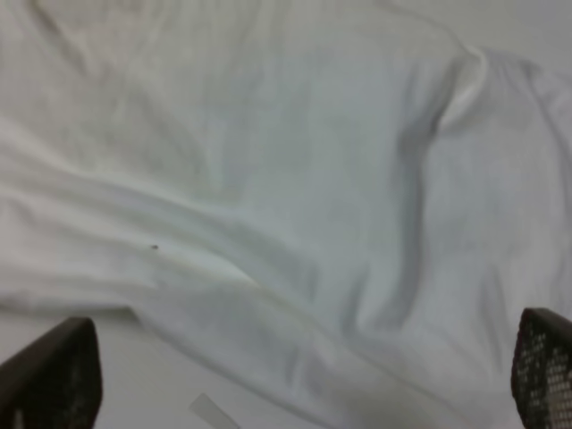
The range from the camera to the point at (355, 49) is 285mm.
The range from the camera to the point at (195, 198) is 291mm.
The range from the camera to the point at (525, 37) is 278mm.
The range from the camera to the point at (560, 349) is 101mm.
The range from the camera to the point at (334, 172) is 286mm.
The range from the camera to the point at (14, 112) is 292mm.
